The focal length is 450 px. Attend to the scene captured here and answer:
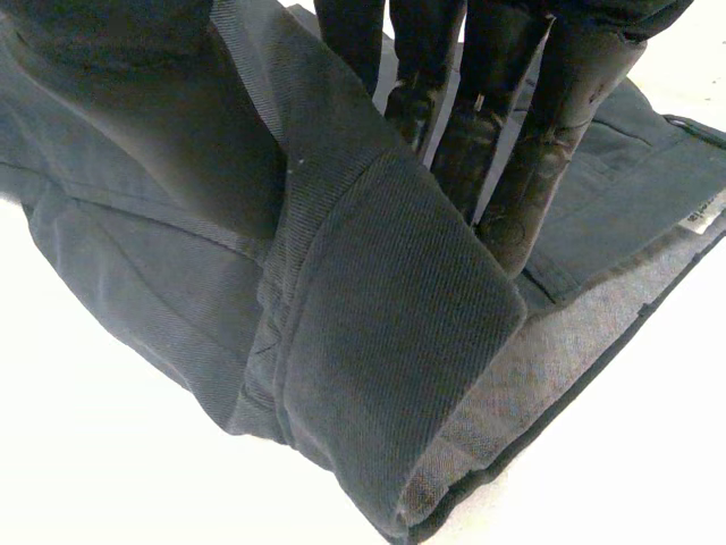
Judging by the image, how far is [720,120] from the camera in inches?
18.68

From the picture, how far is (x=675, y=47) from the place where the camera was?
49.9cm

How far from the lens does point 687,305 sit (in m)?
0.216

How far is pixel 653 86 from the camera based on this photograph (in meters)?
0.527
